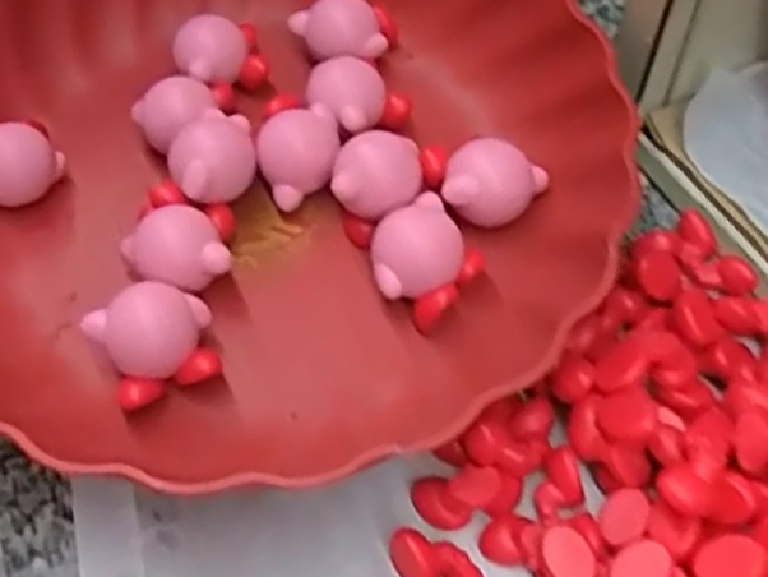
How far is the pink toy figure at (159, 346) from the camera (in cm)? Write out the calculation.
Opposite edges: (111, 362), (210, 311)
Real span ≈ 3.4 cm
Span in pixels = √((210 - 111)² + (362 - 311)²) = 111 px
Focal length ≈ 1000 px
Depth = focal length · real span / span in pixels = 1000 · 3.4 / 111 = 30.6 cm
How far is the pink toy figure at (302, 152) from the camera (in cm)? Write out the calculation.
Opposite edges: (293, 106), (293, 212)
Real span ≈ 3.7 cm
Span in pixels = 212 - 106 = 106 px
Depth = focal length · real span / span in pixels = 1000 · 3.7 / 106 = 34.9 cm
